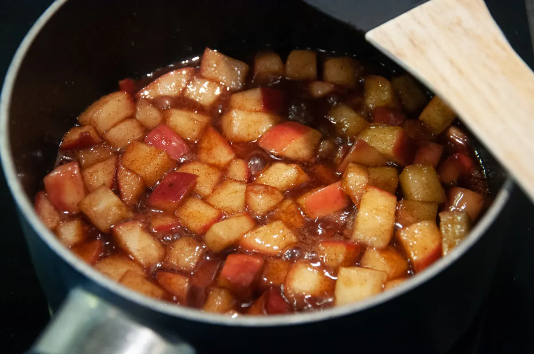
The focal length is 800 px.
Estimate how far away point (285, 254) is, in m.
0.289
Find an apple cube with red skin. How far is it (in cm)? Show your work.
Pixel: (374, 218)
Edge pixels: (369, 246), (381, 189)
Apparent span = √((381 − 369)² + (246 − 189)²) = 58 px
Actual span ≈ 2.1 cm
Distance from the camera = focal length × actual span ÷ apparent span = 800 × 2.1 ÷ 58 = 29.0 cm
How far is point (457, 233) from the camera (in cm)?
28.1
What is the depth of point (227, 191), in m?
0.308
